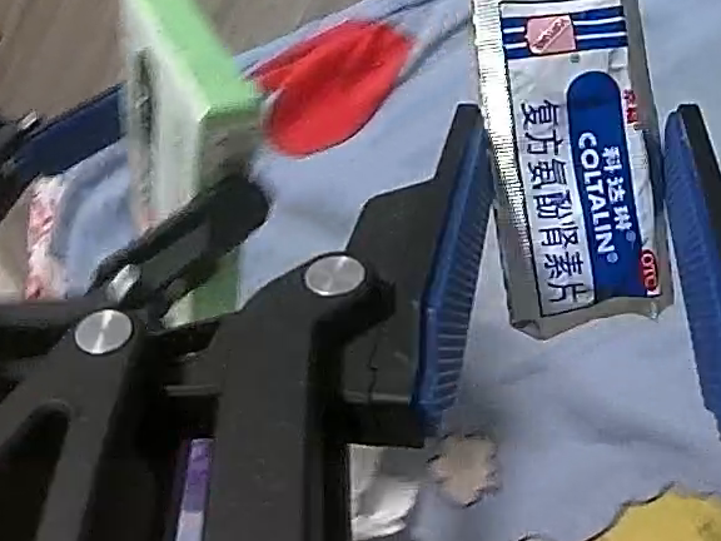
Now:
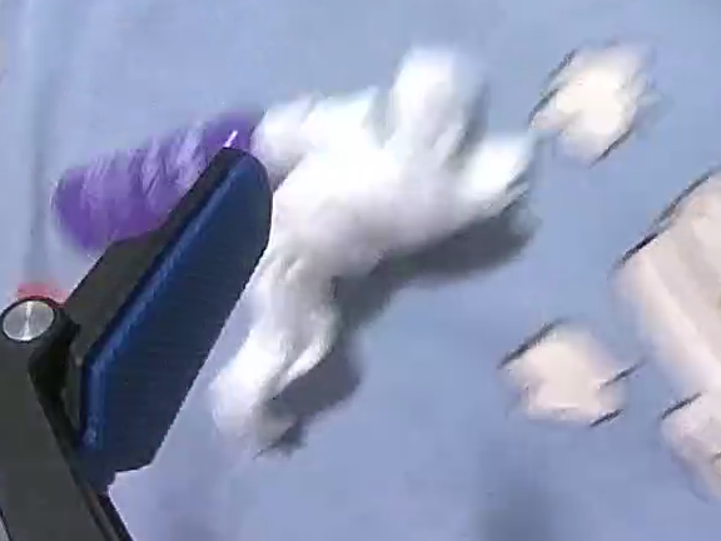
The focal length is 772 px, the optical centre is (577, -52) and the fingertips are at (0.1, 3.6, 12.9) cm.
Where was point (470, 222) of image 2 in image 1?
[377, 534]
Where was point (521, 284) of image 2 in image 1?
out of view
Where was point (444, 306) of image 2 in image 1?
out of view
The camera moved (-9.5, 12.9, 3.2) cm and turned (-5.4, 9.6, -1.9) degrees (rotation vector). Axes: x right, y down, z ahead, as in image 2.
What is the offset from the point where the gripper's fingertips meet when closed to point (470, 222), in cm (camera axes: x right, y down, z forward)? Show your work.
Match in image 1: (377, 534)
Lens distortion: too large to triangulate
Depth ≈ 19.7 cm
Right of the camera ≈ -2.9 cm
Down from the camera ≈ 7.4 cm
Offset = (right, down, depth) - fingertips = (-2.9, 7.4, 19.7) - (0.1, 3.6, 12.9) = (-3.0, 3.8, 6.8) cm
Between the fingers? no
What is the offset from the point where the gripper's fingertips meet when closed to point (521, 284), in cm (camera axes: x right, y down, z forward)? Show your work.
Match in image 1: out of view, so can't triangulate
Depth ≈ 19.9 cm
Right of the camera ≈ -1.6 cm
Down from the camera ≈ 9.3 cm
Offset = (right, down, depth) - fingertips = (-1.6, 9.3, 19.9) - (0.1, 3.6, 12.9) = (-1.7, 5.7, 7.0) cm
Between the fingers? no
